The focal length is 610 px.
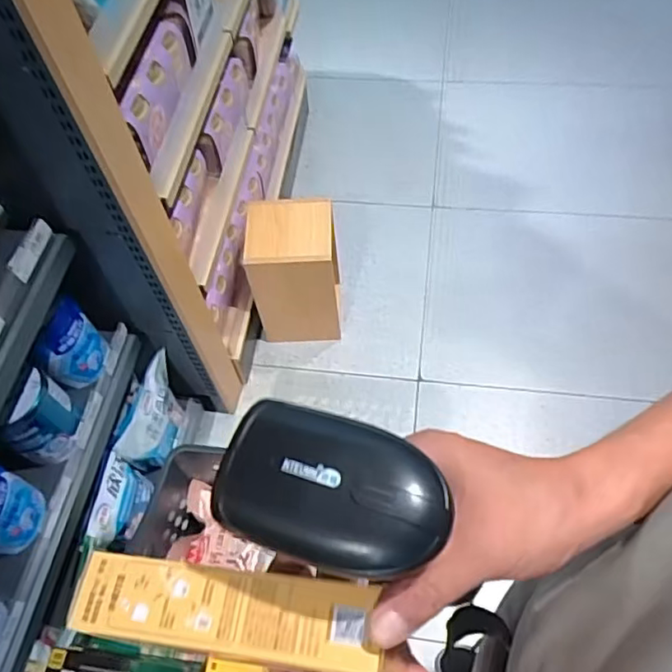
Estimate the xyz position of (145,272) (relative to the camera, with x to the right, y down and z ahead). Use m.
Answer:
(-0.317, -0.106, 1.007)

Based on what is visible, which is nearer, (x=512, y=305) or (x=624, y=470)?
(x=624, y=470)

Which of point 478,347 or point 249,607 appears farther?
point 478,347

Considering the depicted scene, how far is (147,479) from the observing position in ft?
4.05

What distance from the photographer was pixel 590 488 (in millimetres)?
286

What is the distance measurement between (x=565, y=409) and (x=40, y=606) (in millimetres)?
1178

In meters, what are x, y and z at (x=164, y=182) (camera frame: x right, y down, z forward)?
(-0.276, -0.247, 0.977)

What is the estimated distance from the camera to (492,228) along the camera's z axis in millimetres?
1711

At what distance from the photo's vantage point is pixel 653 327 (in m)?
1.63

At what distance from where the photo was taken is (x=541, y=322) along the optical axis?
1658mm

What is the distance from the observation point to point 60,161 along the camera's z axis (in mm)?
803

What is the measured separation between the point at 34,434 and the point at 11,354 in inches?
6.85

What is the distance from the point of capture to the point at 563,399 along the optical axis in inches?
58.88

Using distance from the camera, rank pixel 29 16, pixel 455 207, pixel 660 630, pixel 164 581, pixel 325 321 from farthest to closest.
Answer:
pixel 455 207 → pixel 325 321 → pixel 29 16 → pixel 164 581 → pixel 660 630

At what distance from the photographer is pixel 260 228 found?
1422mm

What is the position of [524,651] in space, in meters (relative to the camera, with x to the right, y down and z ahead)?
(0.109, 0.183, 0.352)

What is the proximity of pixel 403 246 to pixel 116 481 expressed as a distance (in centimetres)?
102.1

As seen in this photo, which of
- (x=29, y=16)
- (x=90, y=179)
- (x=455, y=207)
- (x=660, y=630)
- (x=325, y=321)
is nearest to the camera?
(x=660, y=630)

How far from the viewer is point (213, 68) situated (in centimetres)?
115.7

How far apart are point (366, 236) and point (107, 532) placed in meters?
1.04

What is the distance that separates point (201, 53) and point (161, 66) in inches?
5.75

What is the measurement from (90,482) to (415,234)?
112.0cm
